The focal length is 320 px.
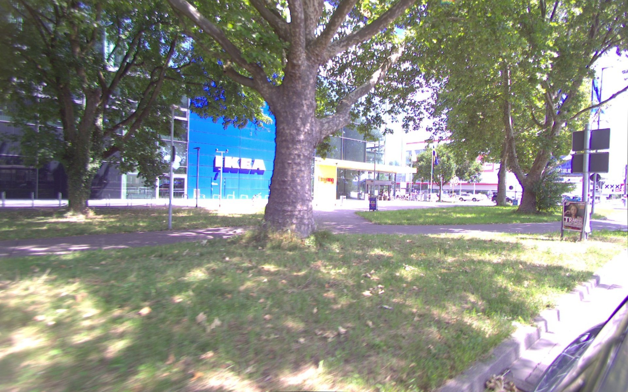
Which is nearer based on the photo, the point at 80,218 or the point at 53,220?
the point at 53,220

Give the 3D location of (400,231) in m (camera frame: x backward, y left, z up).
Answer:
(-12.14, -3.40, -1.41)

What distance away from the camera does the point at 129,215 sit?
657 inches

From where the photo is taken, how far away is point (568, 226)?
32.6 ft

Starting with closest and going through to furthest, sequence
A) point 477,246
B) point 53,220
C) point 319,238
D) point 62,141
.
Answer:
point 319,238
point 477,246
point 53,220
point 62,141

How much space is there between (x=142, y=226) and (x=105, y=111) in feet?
35.2

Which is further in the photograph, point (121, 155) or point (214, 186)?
point (214, 186)

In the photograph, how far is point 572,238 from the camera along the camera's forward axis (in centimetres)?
978

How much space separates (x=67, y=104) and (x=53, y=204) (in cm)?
835

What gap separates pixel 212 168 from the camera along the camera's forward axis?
1248 inches

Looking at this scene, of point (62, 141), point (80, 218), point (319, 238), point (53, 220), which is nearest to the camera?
point (319, 238)

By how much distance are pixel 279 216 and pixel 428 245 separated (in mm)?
3504

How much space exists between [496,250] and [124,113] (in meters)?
21.0

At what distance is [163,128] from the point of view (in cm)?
1894

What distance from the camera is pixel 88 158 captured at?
16.2m

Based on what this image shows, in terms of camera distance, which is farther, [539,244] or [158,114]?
[158,114]

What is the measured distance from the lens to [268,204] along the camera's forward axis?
7.66 meters

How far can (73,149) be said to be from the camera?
618 inches

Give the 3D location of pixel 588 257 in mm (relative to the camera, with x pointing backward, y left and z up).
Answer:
(-6803, -5836, -1315)

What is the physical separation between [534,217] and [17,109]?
27216 millimetres

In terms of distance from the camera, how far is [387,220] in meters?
16.1

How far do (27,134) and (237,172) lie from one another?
1920cm

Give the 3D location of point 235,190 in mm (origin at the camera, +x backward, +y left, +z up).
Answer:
(-33332, 7691, 191)
